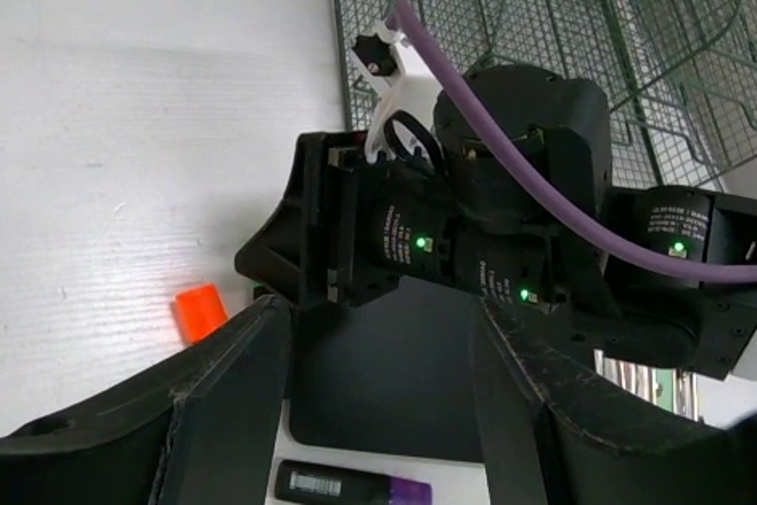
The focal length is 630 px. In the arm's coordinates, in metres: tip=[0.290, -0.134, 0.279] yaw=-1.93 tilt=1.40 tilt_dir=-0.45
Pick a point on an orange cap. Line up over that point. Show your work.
Orange cap: pixel (198, 306)
Where the gripper would land: (167, 461)
Offset right in the picture ≈ 0.001 m
Offset up in the picture ≈ 0.089 m
Picture right, in the arm's axes = (cos(yaw), sin(yaw)) = (cos(-1.93), sin(-1.93)) = (-0.352, -0.936)
Picture up, in the arm's axes = (-sin(yaw), cos(yaw)) = (0.936, -0.352)
Move = offset right * picture right + offset up * picture up = 0.001 * (-0.352, -0.936) + 0.089 * (0.936, -0.352) = (0.083, -0.032) m
Goal = tip + move = (0.290, -0.134) + (0.083, -0.032) = (0.373, -0.166) m
Distance to move = sqrt(0.083^2 + (-0.032)^2) = 0.089 m
Already lined up (within 0.02 m)? 0.089 >= 0.02, so no
